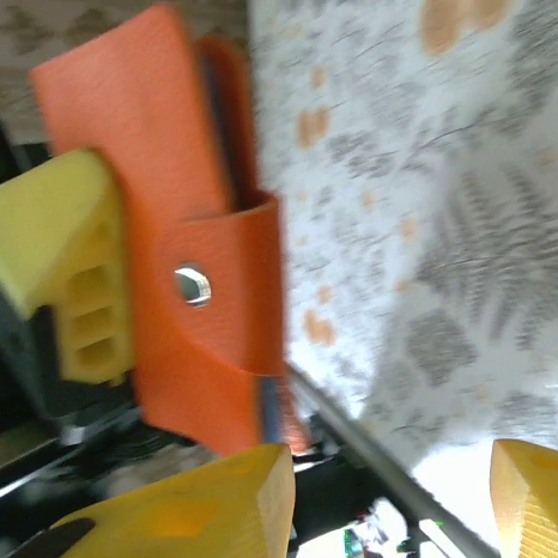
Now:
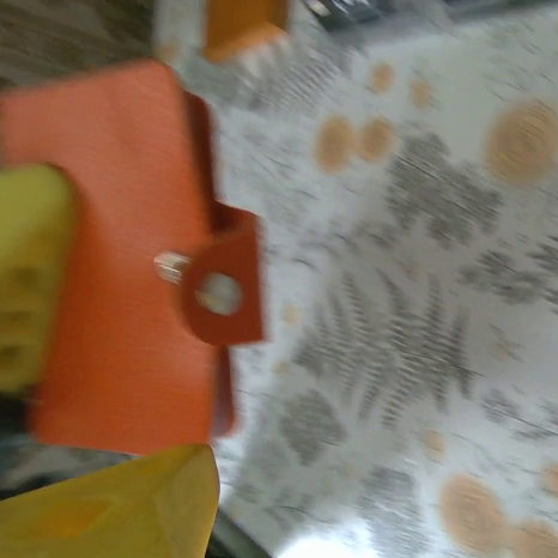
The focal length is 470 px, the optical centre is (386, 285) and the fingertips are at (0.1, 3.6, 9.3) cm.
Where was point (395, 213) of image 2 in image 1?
[523, 89]
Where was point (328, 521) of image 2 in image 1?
[463, 444]
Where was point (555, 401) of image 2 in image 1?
out of view
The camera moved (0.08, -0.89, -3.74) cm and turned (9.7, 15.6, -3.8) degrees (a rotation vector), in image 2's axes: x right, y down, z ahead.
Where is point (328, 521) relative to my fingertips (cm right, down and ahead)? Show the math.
Match in image 1: (463, 444)
Lens distortion: small, but the shift is too small to rely on once the turn is undone
Estimated depth ≈ 32.5 cm
Right of the camera ≈ -4.1 cm
Down from the camera ≈ 16.5 cm
Offset = (right, down, depth) - fingertips = (-4.1, 16.5, 32.5) - (0.1, 3.6, 9.3) = (-4.2, 12.9, 23.2) cm
Between the fingers? no
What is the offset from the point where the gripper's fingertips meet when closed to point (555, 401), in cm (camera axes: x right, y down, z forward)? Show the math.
Match in image 1: out of view, so can't triangulate
Estimated depth ≈ 21.8 cm
Right of the camera = (x - centre x) * depth / focal length = (555 - 386) * 21.8 / 470 = 7.8 cm
Down from the camera = (y - centre y) * depth / focal length = (401 - 285) * 21.8 / 470 = 5.4 cm
Offset = (right, down, depth) - fingertips = (7.8, 5.4, 21.8) - (0.1, 3.6, 9.3) = (7.7, 1.8, 12.5) cm
Between the fingers? no
